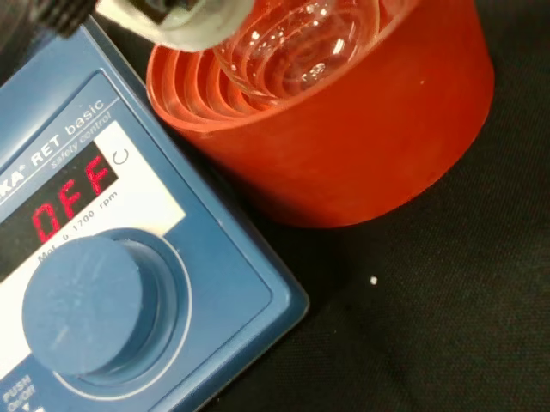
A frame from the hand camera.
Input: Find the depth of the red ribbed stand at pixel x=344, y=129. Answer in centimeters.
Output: ~12 centimeters
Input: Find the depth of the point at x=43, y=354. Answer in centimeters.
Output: ~12 centimeters
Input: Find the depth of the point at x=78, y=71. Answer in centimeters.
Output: ~16 centimeters
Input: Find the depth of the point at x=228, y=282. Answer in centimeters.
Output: ~12 centimeters
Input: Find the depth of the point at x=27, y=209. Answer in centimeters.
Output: ~15 centimeters
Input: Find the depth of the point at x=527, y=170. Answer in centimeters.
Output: ~14 centimeters
